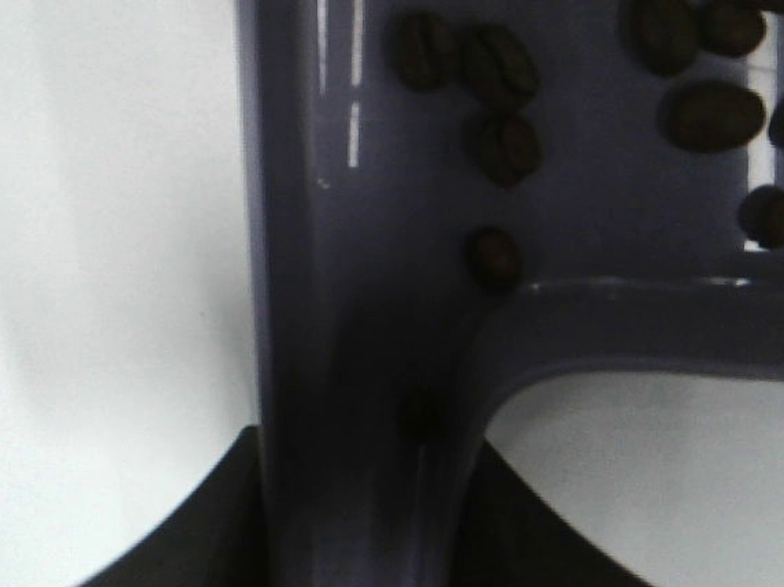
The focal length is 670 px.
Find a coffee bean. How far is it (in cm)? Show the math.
Location: (713, 116)
Endpoints: (714, 81), (714, 152)
Apparent size = 152 − 81 = 71 px
Actual size ≈ 1.0 cm
Distance from the camera = focal length × actual size / apparent size = 670 × 1.0 / 71 = 9.4 cm
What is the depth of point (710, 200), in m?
0.107
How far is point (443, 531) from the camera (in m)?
0.114
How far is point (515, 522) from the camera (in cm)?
8.6
